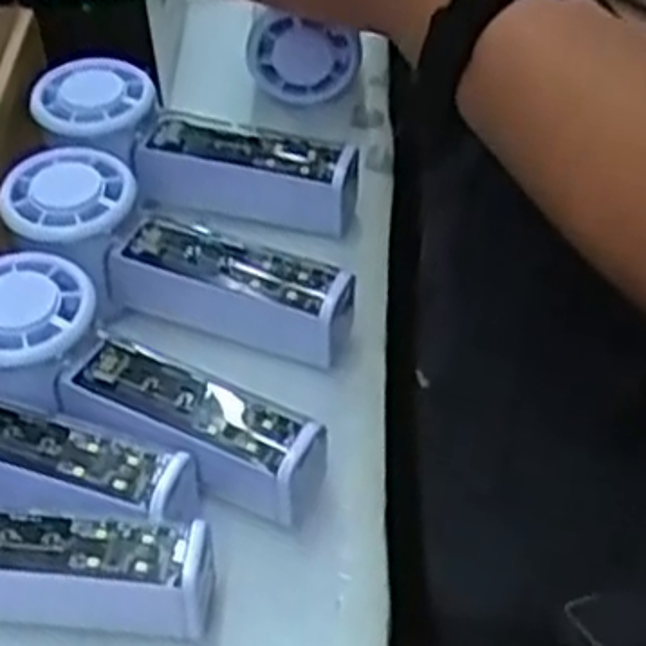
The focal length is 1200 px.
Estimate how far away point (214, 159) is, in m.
0.536
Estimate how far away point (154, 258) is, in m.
0.481
